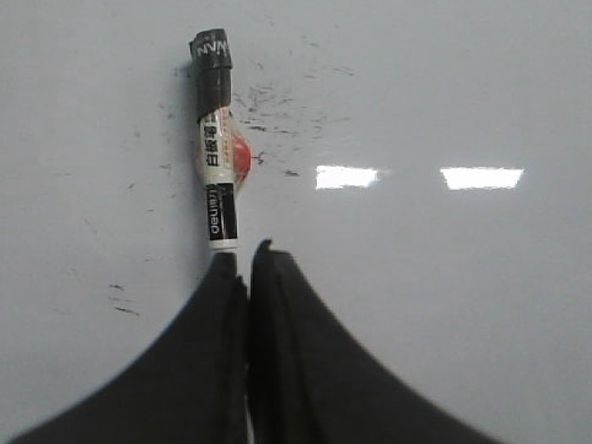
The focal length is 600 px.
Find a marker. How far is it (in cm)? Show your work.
Pixel: (209, 49)
Edges: (200, 141), (234, 138)
Size in the image = sqrt((234 - 200)^2 + (141 - 138)^2) = 34 px
Actual size: about 1.7 cm
Depth = focal length * actual size / size in the image = 600 * 1.7 / 34 = 30.0 cm
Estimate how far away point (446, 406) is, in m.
0.309
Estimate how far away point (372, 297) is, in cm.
31.5
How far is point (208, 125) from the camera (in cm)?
30.2
